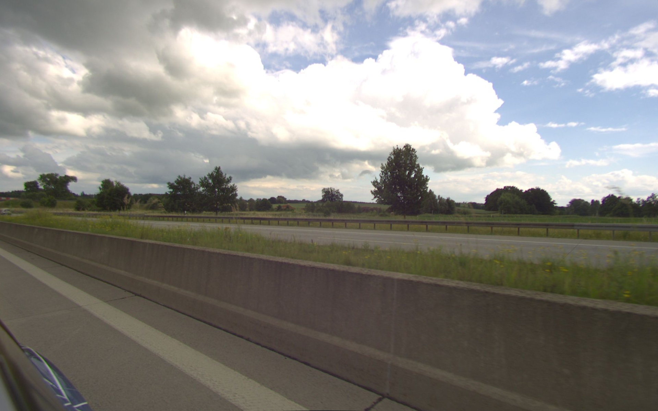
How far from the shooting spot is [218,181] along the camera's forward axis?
6093 centimetres

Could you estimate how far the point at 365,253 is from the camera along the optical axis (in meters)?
11.8

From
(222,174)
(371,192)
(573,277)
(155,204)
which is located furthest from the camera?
(222,174)

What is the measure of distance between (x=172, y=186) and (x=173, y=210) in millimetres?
5302

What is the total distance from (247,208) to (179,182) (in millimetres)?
66218

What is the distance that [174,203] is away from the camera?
226ft

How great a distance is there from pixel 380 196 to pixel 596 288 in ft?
116

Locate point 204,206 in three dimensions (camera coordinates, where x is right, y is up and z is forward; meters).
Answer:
(-21.11, -0.33, 60.64)

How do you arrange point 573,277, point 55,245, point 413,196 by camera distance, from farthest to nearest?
point 413,196 > point 55,245 > point 573,277

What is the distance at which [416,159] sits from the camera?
36176 millimetres

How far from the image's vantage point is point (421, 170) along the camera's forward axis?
36.8 metres

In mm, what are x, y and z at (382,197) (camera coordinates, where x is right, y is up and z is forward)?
(6045, 697, 35108)

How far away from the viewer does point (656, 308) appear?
5.92 ft

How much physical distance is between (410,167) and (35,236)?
32.0 m

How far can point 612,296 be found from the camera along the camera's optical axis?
205cm

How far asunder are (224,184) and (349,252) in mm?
51626

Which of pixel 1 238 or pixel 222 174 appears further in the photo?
pixel 222 174

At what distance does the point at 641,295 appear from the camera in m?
2.04

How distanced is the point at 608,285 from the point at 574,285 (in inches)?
10.8

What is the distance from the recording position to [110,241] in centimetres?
718

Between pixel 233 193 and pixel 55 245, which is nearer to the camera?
pixel 55 245

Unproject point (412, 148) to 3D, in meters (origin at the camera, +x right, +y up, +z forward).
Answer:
(9.58, 5.81, 36.90)
